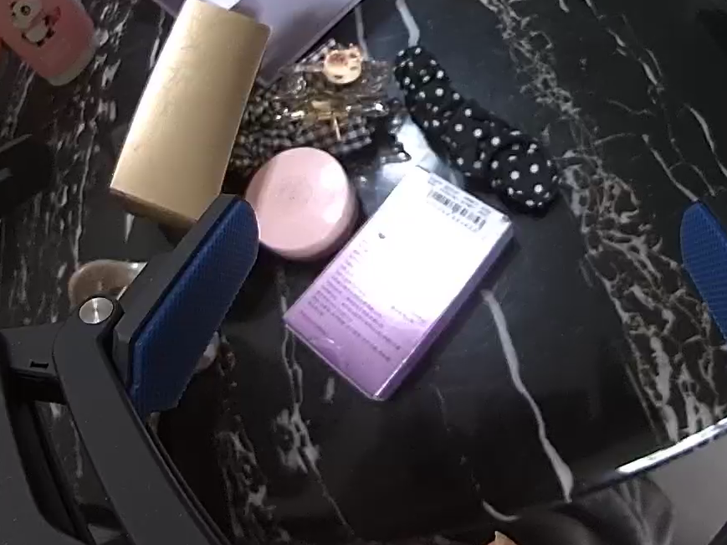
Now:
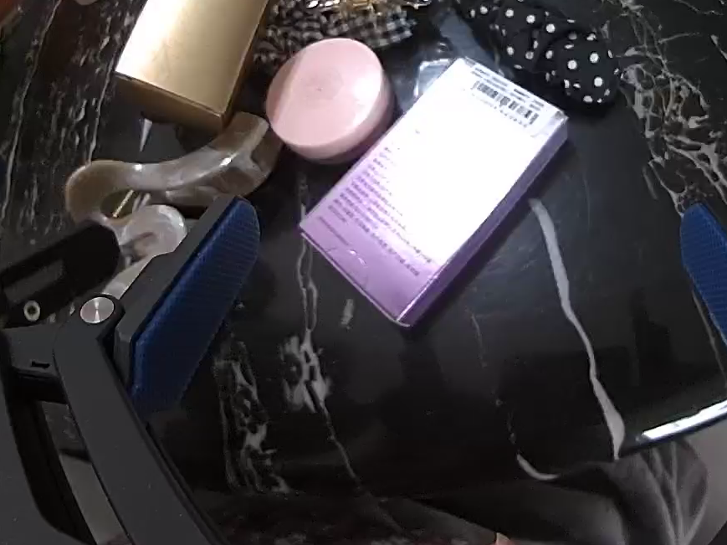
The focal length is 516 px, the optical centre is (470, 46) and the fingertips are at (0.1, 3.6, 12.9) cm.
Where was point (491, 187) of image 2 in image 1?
[448, 282]
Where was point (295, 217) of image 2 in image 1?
[278, 306]
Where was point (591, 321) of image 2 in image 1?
[538, 392]
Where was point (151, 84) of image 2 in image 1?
[143, 200]
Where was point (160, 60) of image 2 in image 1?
[149, 177]
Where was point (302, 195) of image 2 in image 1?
[281, 287]
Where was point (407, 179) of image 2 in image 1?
[374, 278]
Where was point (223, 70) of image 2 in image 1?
[204, 183]
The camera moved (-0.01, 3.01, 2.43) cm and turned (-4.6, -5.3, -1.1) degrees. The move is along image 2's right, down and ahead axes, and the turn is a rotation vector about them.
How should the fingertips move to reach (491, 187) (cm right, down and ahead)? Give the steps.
In image 1: (448, 282)
Lens distortion: too large to triangulate
Depth ≈ 16.4 cm
Right of the camera = (x − centre x) × depth / focal length = (491 − 470) × 16.4 / 516 = 0.7 cm
Down from the camera = (y − centre y) × depth / focal length = (187 − 46) × 16.4 / 516 = 4.5 cm
From the fingertips = (right, down, depth) − fingertips = (0.7, 4.5, 16.4) − (0.1, 3.6, 12.9) = (0.6, 0.9, 3.5) cm
Between the fingers? no
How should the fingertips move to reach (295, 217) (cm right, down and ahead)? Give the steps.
In image 1: (278, 306)
Lens distortion: too large to triangulate
Depth ≈ 18.6 cm
Right of the camera ≈ -6.8 cm
Down from the camera ≈ 6.7 cm
From the fingertips = (right, down, depth) − fingertips = (-6.8, 6.7, 18.6) − (0.1, 3.6, 12.9) = (-6.9, 3.1, 5.7) cm
Between the fingers? no
